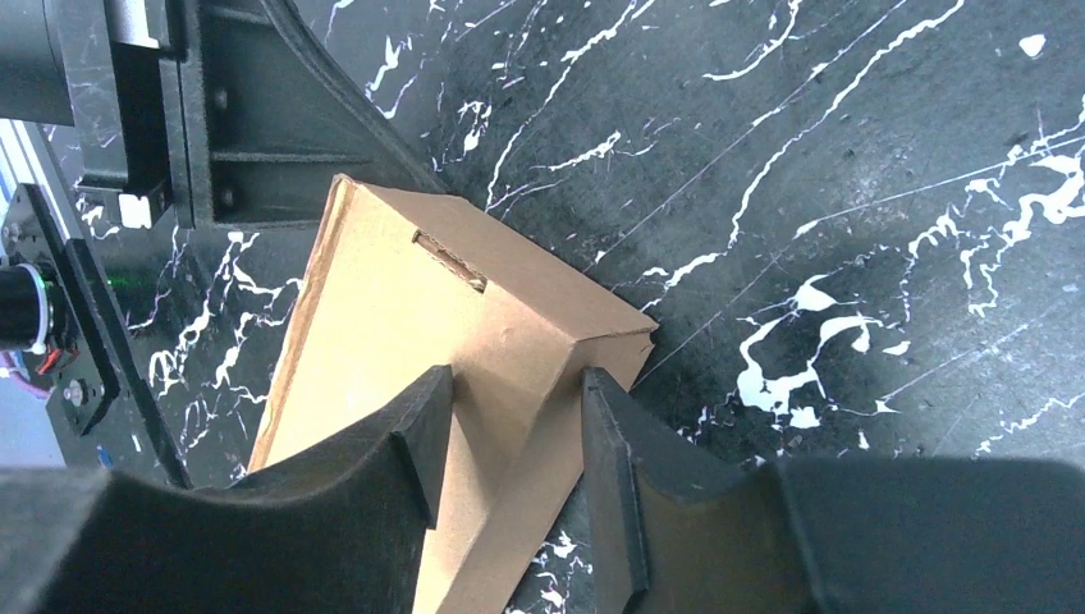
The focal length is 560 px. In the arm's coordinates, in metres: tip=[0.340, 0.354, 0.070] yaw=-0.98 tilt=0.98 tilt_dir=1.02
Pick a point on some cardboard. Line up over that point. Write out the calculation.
Cardboard: pixel (435, 291)
Going straight down, the gripper lands at: (514, 378)
Offset right in the picture ≈ -0.022 m
Offset up in the picture ≈ 0.023 m
Picture right, in the arm's axes = (cos(yaw), sin(yaw)) = (cos(-0.98), sin(-0.98)) = (0.557, -0.830)
Picture up, in the arm's axes = (-sin(yaw), cos(yaw)) = (0.830, 0.557)
Move = offset right × picture right + offset up × picture up = -0.022 × (0.557, -0.830) + 0.023 × (0.830, 0.557) = (0.007, 0.031) m
New position = tip + move = (0.340, 0.354) + (0.007, 0.031) = (0.347, 0.385) m
Distance to move = √(0.007² + 0.031²) = 0.032 m
Lined up already (within 0.02 m)? 0.032 ≥ 0.02, so no
